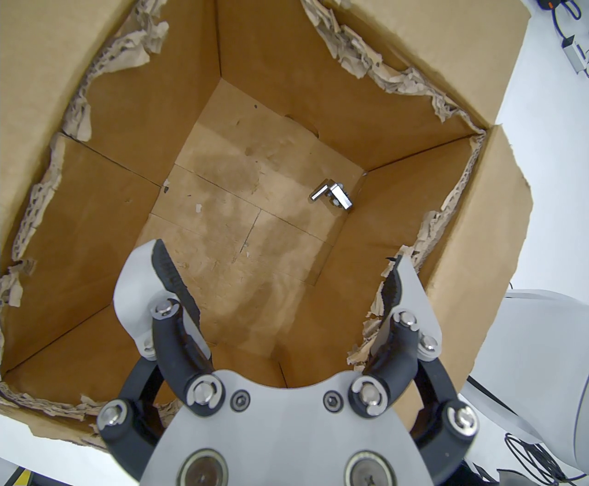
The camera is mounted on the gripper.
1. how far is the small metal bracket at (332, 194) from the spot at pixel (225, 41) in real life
7.5 in
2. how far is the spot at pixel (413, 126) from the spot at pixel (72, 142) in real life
9.5 in
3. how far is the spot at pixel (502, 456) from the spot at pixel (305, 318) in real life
26.7 in
